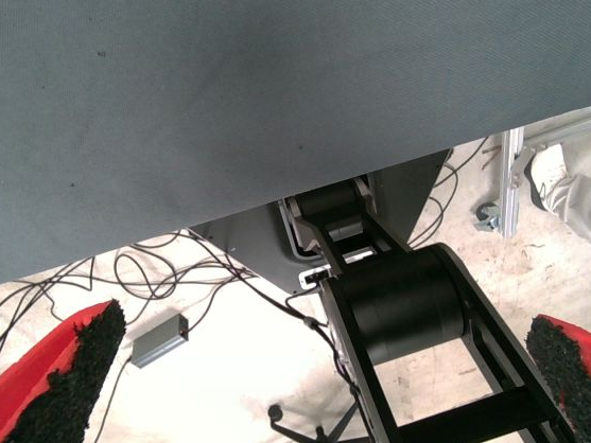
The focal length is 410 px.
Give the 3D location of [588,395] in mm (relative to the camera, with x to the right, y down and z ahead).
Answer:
(54, 33, 76)

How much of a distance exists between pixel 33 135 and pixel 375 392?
364 millimetres

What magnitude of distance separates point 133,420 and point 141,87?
1.824m

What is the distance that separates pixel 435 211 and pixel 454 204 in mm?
68

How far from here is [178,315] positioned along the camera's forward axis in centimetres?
139.4

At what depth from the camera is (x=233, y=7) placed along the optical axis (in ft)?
0.533

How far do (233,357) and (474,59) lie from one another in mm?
1527

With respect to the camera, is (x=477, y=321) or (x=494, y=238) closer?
(x=477, y=321)

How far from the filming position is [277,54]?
0.176 meters

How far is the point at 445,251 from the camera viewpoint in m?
0.510

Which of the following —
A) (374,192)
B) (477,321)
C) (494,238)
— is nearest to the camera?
(477,321)

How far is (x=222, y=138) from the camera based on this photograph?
0.190m

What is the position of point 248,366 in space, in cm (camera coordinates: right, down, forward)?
(-18.4, 57.0, 161.2)

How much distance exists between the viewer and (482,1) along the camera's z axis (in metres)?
0.182

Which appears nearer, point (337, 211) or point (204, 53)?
point (204, 53)

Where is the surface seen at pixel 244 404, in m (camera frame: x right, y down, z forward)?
(-0.218, 0.783, 1.746)

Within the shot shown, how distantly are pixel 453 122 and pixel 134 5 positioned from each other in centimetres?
15.6

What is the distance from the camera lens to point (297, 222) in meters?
0.825

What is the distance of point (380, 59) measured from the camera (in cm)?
18.7

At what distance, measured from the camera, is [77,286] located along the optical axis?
1.246 meters

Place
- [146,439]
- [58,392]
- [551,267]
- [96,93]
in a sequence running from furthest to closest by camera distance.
1. [146,439]
2. [551,267]
3. [96,93]
4. [58,392]

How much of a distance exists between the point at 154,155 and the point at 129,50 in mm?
45

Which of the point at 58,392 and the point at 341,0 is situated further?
the point at 341,0
